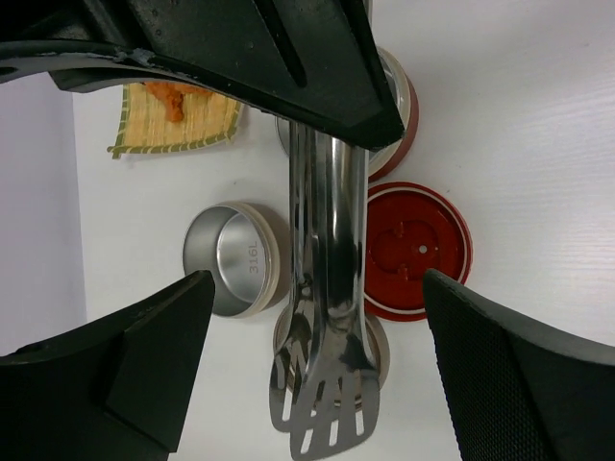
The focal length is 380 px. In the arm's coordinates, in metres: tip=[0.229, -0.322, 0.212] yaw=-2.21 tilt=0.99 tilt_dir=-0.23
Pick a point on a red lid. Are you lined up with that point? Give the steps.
Red lid: pixel (417, 232)
Where the gripper would land if lowered vertically: (314, 279)
Gap right in the image ~ -0.015 m, ignoring height (the point only appears right of the landing spot because of the viewpoint)
Gap up in the image ~ 0.018 m
Image right, in the arm's axes = (cos(yaw), sin(yaw)) = (cos(-2.21), sin(-2.21)) = (-0.597, -0.803)
Image up, in the arm's axes = (-sin(yaw), cos(yaw)) = (0.803, -0.597)
Move = gap right * image right + gap up * image up = -0.015 * (-0.597, -0.803) + 0.018 * (0.803, -0.597) = (0.023, 0.001) m
Goal = tip + move = (0.229, -0.322) + (0.023, 0.001) = (0.252, -0.321) m
Distance to move = sqrt(0.023**2 + 0.001**2) = 0.023 m
Lined up (within 0.02 m)? 0.023 >= 0.02, so no
